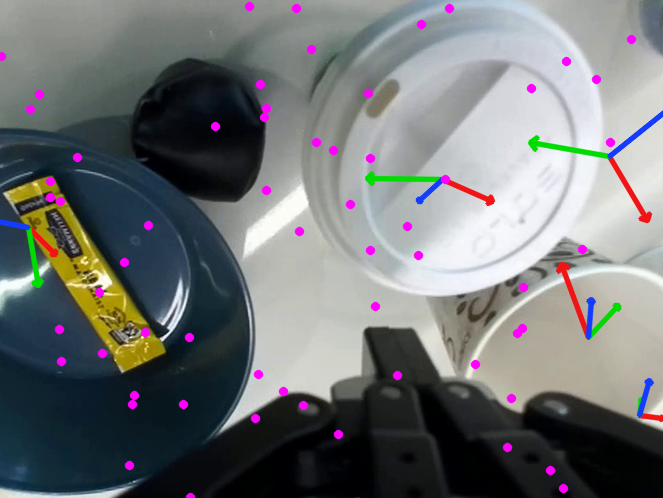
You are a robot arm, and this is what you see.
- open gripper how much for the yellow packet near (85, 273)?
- roughly 0.024 metres
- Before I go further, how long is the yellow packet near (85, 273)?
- roughly 0.106 metres
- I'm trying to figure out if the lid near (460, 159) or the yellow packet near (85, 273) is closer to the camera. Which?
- the lid
